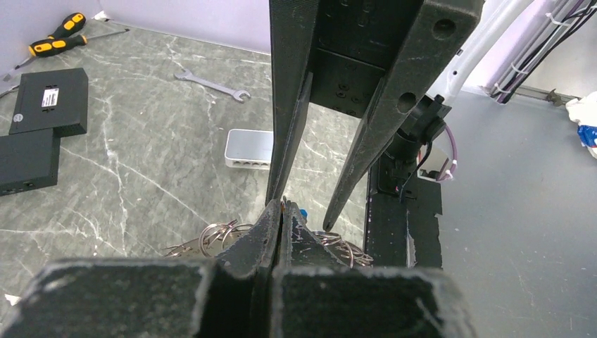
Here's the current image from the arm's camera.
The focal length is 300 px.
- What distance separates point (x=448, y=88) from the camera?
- The camera is separated from point (x=448, y=88) by 43.0 centimetres.
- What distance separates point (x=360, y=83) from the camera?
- The camera is separated from point (x=360, y=83) by 16.8 centimetres.
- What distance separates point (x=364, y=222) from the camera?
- The camera is separated from point (x=364, y=222) by 48.1 centimetres.
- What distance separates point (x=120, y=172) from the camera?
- The camera is separated from point (x=120, y=172) by 48.5 centimetres.
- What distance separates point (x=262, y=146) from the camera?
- The camera is separated from point (x=262, y=146) by 52.5 centimetres.
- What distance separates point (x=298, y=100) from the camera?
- The camera is separated from point (x=298, y=100) by 14.4 centimetres.
